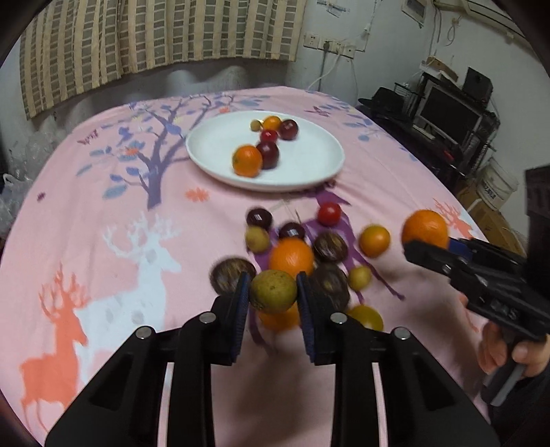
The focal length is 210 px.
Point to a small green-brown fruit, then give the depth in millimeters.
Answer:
(273, 291), 106 millimeters

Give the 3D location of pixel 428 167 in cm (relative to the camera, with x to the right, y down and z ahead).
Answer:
(76.7, -28.8, 80.0)

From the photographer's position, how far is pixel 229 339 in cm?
7.0

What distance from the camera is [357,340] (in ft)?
0.21

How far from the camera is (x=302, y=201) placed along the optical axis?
27.8 centimetres

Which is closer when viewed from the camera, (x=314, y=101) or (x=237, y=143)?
(x=237, y=143)

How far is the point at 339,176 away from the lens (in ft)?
1.03

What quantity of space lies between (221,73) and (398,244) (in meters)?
1.04

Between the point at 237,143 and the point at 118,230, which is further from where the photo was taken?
the point at 237,143

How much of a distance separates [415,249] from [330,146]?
0.27m

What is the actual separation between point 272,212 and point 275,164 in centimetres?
8.6

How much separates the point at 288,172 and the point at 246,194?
0.08 m

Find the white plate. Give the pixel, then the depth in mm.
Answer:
(309, 169), 324 mm

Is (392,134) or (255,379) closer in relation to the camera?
(255,379)

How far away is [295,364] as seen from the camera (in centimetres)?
15.0

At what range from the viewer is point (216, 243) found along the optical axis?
219mm

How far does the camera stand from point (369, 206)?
287 mm

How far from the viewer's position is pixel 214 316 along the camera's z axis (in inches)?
3.08

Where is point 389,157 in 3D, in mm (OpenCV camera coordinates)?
(254, -148, 391)
